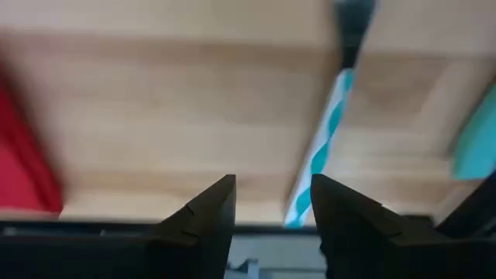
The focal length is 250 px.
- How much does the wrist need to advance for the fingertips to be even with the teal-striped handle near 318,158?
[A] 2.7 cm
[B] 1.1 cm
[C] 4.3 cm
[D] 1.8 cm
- C
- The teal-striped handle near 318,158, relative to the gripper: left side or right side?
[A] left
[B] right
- B
